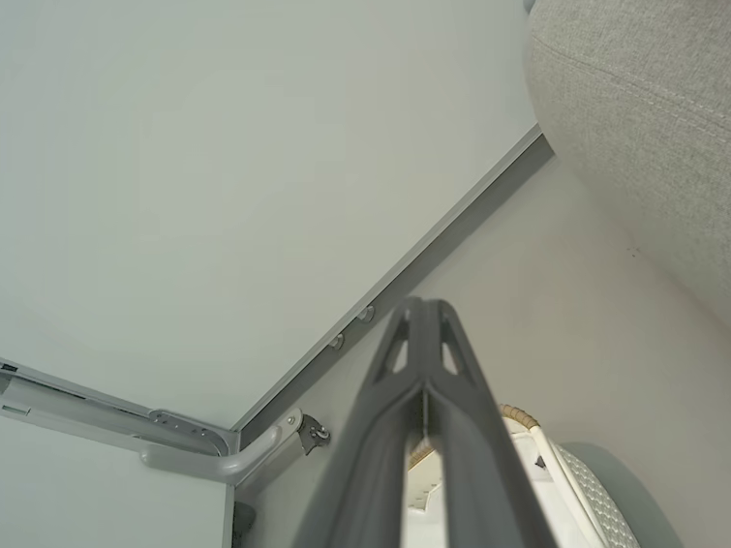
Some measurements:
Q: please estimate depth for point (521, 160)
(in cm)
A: It's roughly 81.5 cm from the lens.
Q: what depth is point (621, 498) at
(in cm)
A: Somewhere near 44.2 cm.
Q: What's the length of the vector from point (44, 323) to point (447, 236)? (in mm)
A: 686 mm
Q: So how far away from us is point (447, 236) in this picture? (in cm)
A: Close to 87.5 cm.
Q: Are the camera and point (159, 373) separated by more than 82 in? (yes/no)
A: No.
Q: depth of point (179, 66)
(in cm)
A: Close to 60.1 cm.
